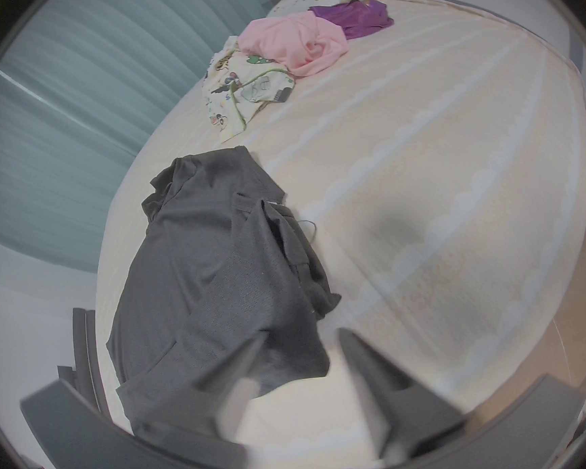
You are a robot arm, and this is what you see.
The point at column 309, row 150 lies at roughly 16.6cm from the camera.
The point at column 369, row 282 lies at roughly 10.6cm from the camera.
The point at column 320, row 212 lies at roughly 13.9cm from the camera.
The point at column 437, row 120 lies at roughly 11.5cm from the camera.
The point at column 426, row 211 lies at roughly 10.2cm from the camera.
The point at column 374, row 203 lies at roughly 12.2cm from the camera.
